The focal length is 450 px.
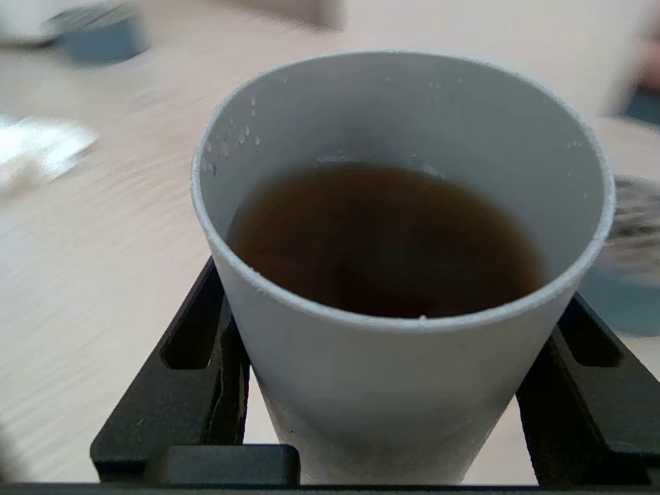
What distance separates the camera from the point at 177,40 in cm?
75.1

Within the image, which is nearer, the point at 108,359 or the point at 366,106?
the point at 366,106

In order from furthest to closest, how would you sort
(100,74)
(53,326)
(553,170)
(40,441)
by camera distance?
1. (100,74)
2. (53,326)
3. (40,441)
4. (553,170)

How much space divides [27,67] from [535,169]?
0.789 metres

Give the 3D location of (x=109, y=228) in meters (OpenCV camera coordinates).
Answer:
(-0.194, -0.017, 0.393)

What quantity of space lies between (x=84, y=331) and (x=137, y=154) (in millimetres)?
240

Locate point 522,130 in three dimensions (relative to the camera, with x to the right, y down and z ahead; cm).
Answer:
(4.6, -2.8, 10.7)

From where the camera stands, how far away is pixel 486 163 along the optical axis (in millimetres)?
118

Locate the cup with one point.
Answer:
(401,392)

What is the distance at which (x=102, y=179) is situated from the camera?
1.471 feet

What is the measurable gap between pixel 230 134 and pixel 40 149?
1.425 ft

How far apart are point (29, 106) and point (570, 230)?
0.676m

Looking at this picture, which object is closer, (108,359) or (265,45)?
(108,359)

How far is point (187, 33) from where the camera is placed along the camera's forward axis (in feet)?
2.564

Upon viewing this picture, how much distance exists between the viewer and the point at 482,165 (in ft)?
0.391

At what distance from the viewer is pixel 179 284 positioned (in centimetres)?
34.2

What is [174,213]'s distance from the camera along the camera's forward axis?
1.345ft

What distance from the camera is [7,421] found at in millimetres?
261
